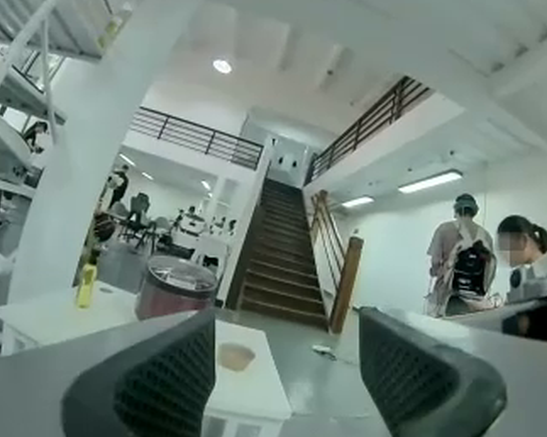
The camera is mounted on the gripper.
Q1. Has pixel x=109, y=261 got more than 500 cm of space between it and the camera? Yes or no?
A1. No.

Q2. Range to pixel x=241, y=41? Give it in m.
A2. About 6.210 m.

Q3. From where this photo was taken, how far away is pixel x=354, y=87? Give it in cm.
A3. About 680.3 cm.

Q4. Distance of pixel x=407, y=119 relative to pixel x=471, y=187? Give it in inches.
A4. About 53.9 in.

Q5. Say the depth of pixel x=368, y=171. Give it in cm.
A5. About 382.2 cm.

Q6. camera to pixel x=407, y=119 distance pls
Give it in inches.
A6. About 104.6 in.

